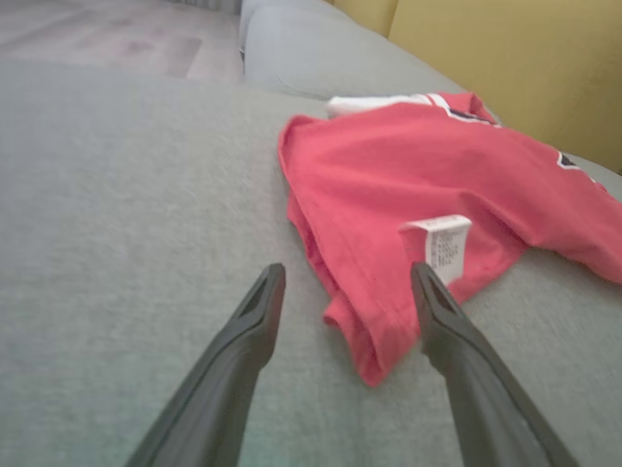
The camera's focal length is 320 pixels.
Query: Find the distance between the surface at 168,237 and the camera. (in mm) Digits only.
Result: 159
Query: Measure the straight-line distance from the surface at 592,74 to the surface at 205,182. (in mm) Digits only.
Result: 780
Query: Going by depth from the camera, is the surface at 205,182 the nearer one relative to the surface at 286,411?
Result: No
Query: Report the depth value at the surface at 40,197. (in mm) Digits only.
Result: 165
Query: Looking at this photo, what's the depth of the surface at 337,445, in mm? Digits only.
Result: 112
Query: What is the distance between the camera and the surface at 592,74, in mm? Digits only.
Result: 567
